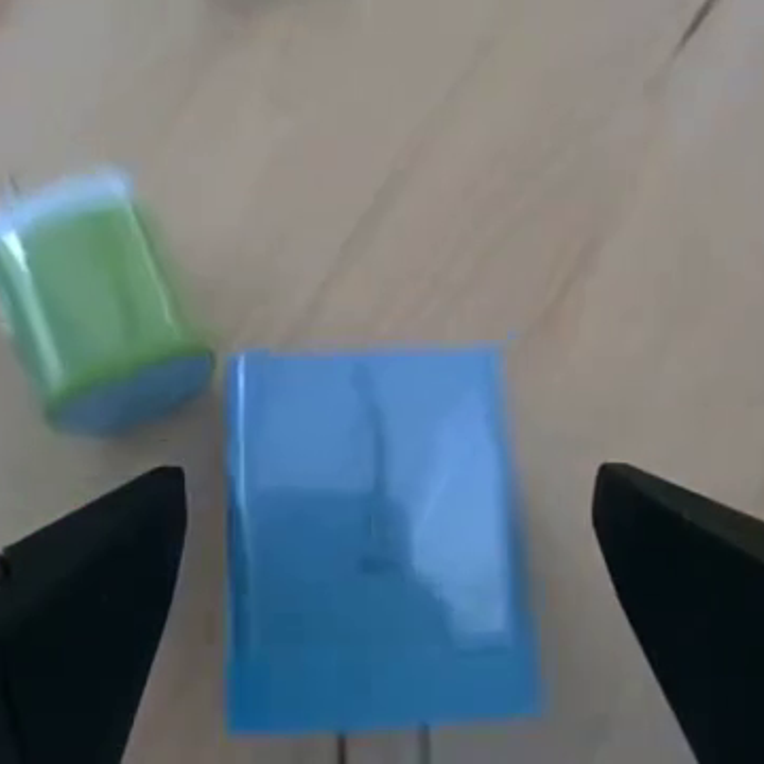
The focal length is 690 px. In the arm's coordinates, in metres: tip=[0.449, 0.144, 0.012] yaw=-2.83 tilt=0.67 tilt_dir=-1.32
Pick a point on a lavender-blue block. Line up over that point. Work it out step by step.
Lavender-blue block: at (380, 529)
Spot straight below the gripper: (401, 494)
Error right in the image ≈ -0.004 m
Error up in the image ≈ -0.006 m
Image right, in the arm's axes = (cos(yaw), sin(yaw)) = (cos(-2.83), sin(-2.83)) = (-0.952, -0.307)
Image up, in the arm's axes = (-sin(yaw), cos(yaw)) = (0.307, -0.952)
Move = error right · image right + error up · image up = -0.004 · (-0.952, -0.307) + (-0.006) · (0.307, -0.952) = (0.002, 0.007) m
Target = tip + move = (0.449, 0.144) + (0.002, 0.007) = (0.451, 0.151) m
Distance to move = √(0.002² + 0.007²) = 0.007 m
Lined up already (within 0.02 m)? 0.007 < 0.02, so yes
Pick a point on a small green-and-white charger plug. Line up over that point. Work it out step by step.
Small green-and-white charger plug: at (94, 298)
Spot straight below the gripper: (401, 494)
Error right in the image ≈ -0.048 m
Error up in the image ≈ 0.029 m
Image right, in the arm's axes = (cos(yaw), sin(yaw)) = (cos(-2.83), sin(-2.83)) = (-0.952, -0.307)
Image up, in the arm's axes = (-sin(yaw), cos(yaw)) = (0.307, -0.952)
Move = error right · image right + error up · image up = -0.048 · (-0.952, -0.307) + 0.029 · (0.307, -0.952) = (0.055, -0.013) m
Target = tip + move = (0.449, 0.144) + (0.055, -0.013) = (0.504, 0.131) m
Distance to move = √(0.055² + (-0.013)²) = 0.057 m
Lined up already (within 0.02 m)? 0.057 ≥ 0.02, so no
